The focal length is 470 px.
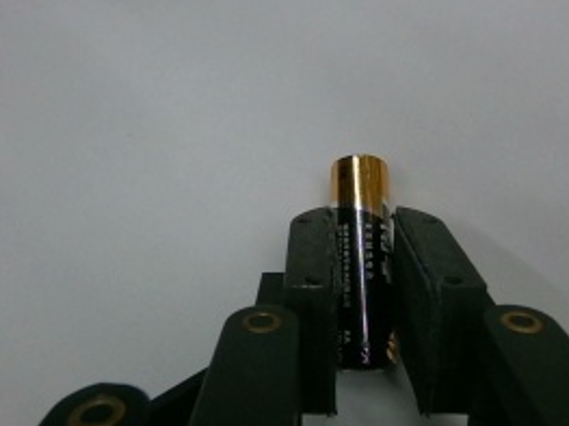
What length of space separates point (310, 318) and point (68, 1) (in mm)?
151

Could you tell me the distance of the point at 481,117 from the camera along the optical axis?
0.413 feet

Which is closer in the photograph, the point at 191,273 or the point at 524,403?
the point at 524,403

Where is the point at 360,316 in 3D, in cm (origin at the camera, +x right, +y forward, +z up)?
(1.4, 8.6, -1.9)

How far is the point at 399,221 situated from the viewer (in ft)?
0.290

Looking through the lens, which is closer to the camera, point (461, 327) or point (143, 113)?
point (461, 327)

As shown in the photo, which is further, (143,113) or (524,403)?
(143,113)

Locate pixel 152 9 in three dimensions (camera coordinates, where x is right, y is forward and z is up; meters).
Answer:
(-0.043, 0.161, 0.068)

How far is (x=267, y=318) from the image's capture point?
0.071 meters

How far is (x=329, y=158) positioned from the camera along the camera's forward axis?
128mm

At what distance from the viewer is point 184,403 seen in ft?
0.222

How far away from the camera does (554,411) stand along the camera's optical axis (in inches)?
1.99

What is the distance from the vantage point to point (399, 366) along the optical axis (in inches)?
3.39

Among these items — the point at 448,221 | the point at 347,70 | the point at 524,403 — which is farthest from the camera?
the point at 347,70

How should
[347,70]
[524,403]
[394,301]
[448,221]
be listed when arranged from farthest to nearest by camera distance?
[347,70], [448,221], [394,301], [524,403]

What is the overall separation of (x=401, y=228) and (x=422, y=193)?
0.120 ft

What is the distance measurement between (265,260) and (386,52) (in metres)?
0.073

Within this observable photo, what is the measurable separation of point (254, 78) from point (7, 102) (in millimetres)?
78

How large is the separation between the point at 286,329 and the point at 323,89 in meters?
0.088

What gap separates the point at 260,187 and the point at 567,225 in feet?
0.258

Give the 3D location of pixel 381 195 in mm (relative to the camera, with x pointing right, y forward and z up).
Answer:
(20, 95, 3)

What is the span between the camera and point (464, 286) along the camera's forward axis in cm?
6.9

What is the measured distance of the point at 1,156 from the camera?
0.474ft
